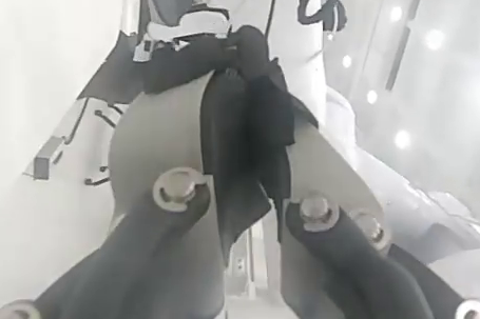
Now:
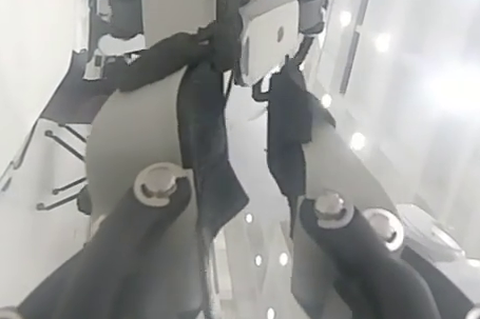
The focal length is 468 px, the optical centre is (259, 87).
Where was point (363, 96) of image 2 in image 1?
[411, 93]
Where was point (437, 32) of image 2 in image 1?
out of view
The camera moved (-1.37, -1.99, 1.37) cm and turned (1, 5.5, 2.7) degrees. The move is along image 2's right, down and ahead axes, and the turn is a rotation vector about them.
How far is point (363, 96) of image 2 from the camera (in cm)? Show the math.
Match in image 1: (411, 93)
Lens distortion: small
Without the rotation = (411, 93) rotated by (-1, -5.5, -2.7) degrees = (363, 95)
Disparity in y = 95 - 96 = -1 px, too small to triangulate
Depth ≈ 621.8 cm
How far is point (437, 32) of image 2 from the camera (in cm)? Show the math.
Match in image 1: out of view, so can't triangulate
Depth ≈ 537.3 cm
